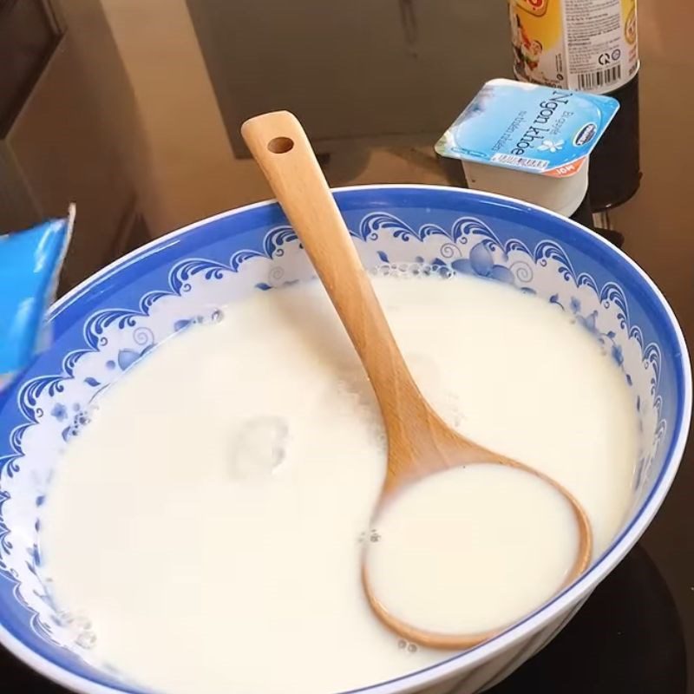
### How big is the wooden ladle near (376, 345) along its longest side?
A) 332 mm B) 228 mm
B) 228 mm

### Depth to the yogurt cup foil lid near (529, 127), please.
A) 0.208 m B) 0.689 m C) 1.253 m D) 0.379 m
B) 0.689 m

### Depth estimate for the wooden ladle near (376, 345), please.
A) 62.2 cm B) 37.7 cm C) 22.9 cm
A) 62.2 cm

